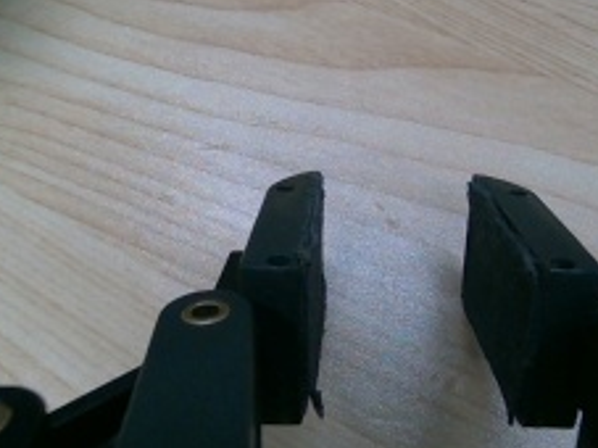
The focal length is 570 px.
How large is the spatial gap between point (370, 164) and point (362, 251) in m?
0.021

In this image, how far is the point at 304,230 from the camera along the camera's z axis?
0.079m

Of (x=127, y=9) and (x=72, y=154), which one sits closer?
(x=72, y=154)

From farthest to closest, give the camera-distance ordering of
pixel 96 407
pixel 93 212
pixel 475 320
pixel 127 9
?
1. pixel 127 9
2. pixel 93 212
3. pixel 475 320
4. pixel 96 407

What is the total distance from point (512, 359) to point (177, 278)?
0.065m

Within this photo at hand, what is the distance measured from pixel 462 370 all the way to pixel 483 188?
3.4 cm

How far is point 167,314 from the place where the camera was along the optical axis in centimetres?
6.9

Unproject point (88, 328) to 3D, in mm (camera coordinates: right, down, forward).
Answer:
(-39, 19, 110)

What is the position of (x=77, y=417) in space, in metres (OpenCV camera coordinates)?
(-0.024, 0.021, 0.065)

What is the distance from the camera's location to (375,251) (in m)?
0.113

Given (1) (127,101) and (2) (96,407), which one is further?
(1) (127,101)

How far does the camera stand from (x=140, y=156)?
12.7 centimetres

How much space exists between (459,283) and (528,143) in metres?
0.038

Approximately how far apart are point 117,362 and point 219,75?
0.227 ft

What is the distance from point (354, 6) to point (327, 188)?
56 mm

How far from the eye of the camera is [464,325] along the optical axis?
0.105 m

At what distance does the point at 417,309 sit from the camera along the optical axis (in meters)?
0.107

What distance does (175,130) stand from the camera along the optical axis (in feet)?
0.427

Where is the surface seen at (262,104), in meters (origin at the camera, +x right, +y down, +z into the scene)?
(-0.008, -0.028, 0.132)

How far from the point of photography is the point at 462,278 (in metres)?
0.109

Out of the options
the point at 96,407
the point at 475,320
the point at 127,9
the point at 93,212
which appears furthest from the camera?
the point at 127,9

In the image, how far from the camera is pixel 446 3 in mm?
145

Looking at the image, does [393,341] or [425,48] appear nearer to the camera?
[393,341]
